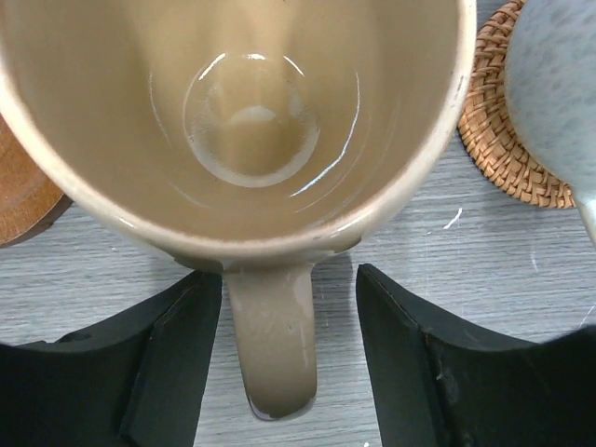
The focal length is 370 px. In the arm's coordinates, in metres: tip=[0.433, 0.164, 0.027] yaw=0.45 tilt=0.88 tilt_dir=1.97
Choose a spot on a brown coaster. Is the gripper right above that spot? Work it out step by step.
Brown coaster: at (19, 206)
Where the gripper would land: (287, 271)
Error right in the image ≈ -0.106 m
Error up in the image ≈ 0.026 m
Image right, in the arm's axes = (cos(yaw), sin(yaw)) = (cos(0.45), sin(0.45)) = (0.900, 0.435)
Image up, in the arm's axes = (-sin(yaw), cos(yaw)) = (-0.435, 0.900)
Move = error right × image right + error up × image up = -0.106 × (0.900, 0.435) + 0.026 × (-0.435, 0.900) = (-0.107, -0.023) m
Goal = tip + move = (0.433, 0.164) + (-0.107, -0.023) = (0.326, 0.141) m
Length of the move = √((-0.107)² + (-0.023)²) = 0.109 m
Lined up (within 0.02 m)? 0.109 ≥ 0.02, so no
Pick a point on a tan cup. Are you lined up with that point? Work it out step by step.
Tan cup: at (252, 93)
Where the gripper would land: (287, 271)
Error right in the image ≈ -0.014 m
Error up in the image ≈ 0.071 m
Image right, in the arm's axes = (cos(yaw), sin(yaw)) = (cos(0.45), sin(0.45)) = (0.900, 0.435)
Image up, in the arm's axes = (-sin(yaw), cos(yaw)) = (-0.435, 0.900)
Move = error right × image right + error up × image up = -0.014 × (0.900, 0.435) + 0.071 × (-0.435, 0.900) = (-0.043, 0.058) m
Goal = tip + move = (0.433, 0.164) + (-0.043, 0.058) = (0.390, 0.222) m
Length of the move = √((-0.043)² + 0.058²) = 0.072 m
Lined up (within 0.02 m)? 0.072 ≥ 0.02, so no
